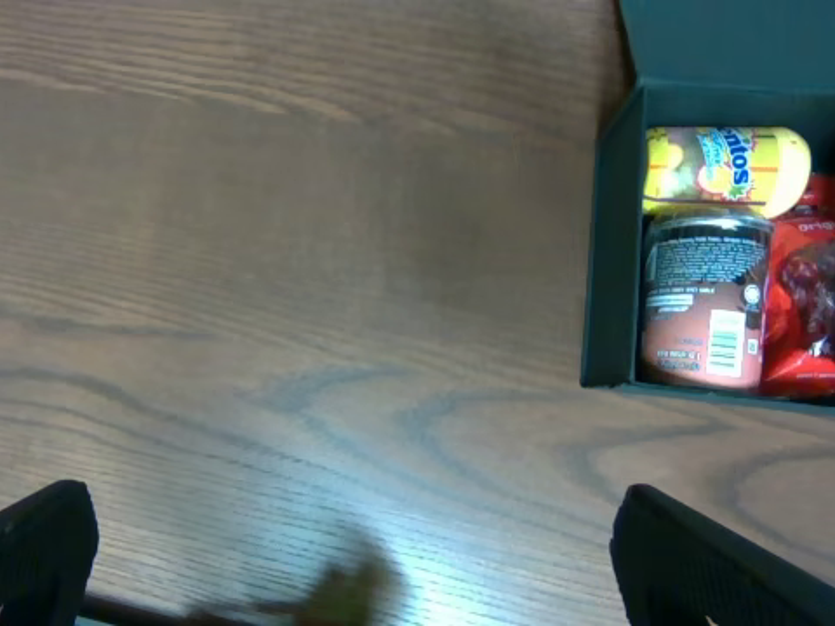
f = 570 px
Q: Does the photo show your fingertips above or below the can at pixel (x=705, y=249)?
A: In the photo, the fingertips are below the can at pixel (x=705, y=249).
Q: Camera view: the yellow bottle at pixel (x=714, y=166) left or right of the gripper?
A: Easy: right.
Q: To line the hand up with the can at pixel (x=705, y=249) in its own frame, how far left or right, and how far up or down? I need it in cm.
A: The alignment correction needed for the can at pixel (x=705, y=249) in the end effector's frame is 21.1 cm to the right and 4.0 cm down.
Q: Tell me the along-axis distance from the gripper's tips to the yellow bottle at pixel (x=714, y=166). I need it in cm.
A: The yellow bottle at pixel (x=714, y=166) is 28.1 cm ahead.
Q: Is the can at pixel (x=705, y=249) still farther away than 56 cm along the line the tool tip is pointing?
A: no
